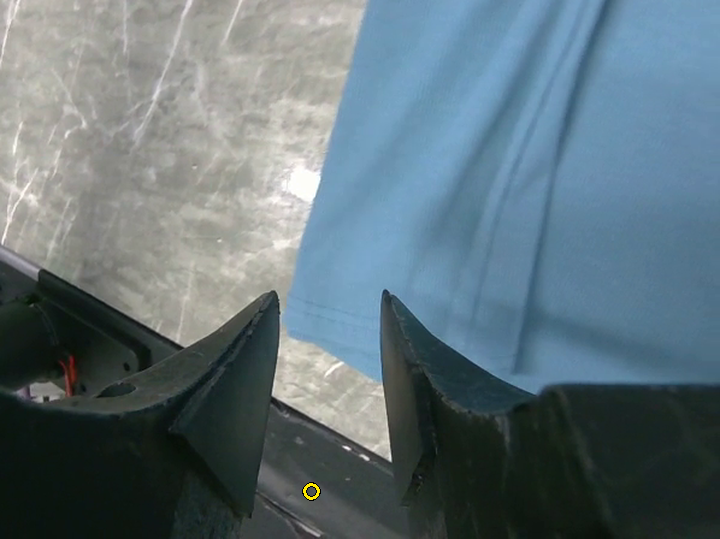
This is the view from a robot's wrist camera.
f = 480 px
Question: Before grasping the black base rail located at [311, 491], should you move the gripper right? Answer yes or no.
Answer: No

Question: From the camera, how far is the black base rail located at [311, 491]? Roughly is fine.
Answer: Approximately 280 millimeters

